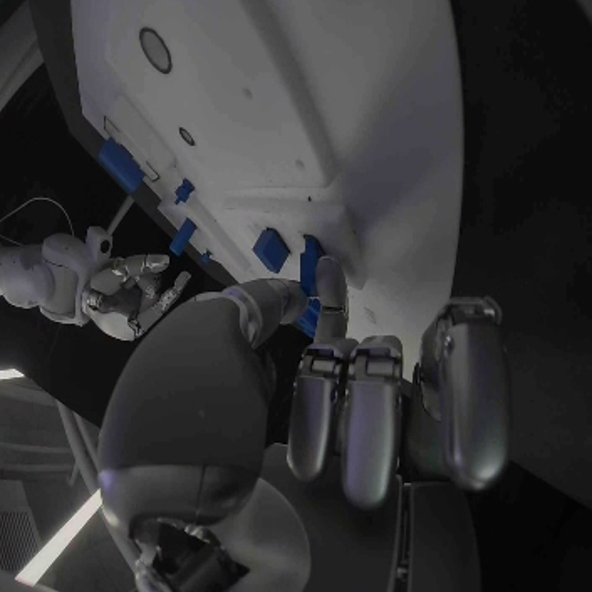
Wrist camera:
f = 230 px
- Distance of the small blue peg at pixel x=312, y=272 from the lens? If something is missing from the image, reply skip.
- 12.9 cm.
